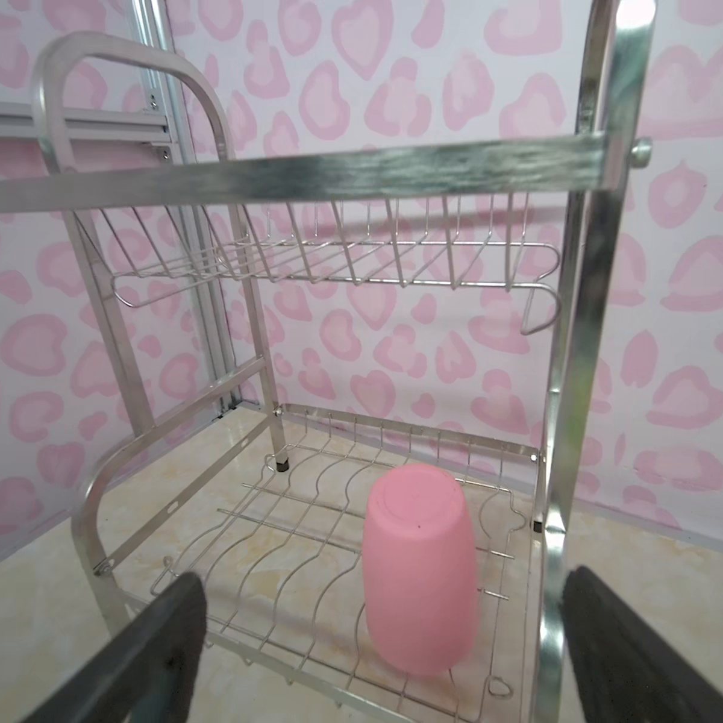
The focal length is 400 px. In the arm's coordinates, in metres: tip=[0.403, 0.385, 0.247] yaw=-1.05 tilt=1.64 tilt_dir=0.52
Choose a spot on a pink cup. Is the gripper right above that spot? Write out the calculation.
Pink cup: at (420, 591)
Going straight down, the gripper lands: below the picture
Offset right in the picture ≈ 0.018 m
Offset up in the picture ≈ 0.096 m
Picture right, in the arm's axes = (cos(yaw), sin(yaw)) = (cos(-1.05), sin(-1.05)) = (0.498, -0.867)
Picture up, in the arm's axes = (-sin(yaw), cos(yaw)) = (0.867, 0.498)
Move = offset right × picture right + offset up × picture up = 0.018 × (0.498, -0.867) + 0.096 × (0.867, 0.498) = (0.092, 0.032) m
Goal = tip + move = (0.403, 0.385) + (0.092, 0.032) = (0.495, 0.417) m
Length of the move = √(0.092² + 0.032²) = 0.097 m
Lined up (within 0.02 m)? 0.097 ≥ 0.02, so no
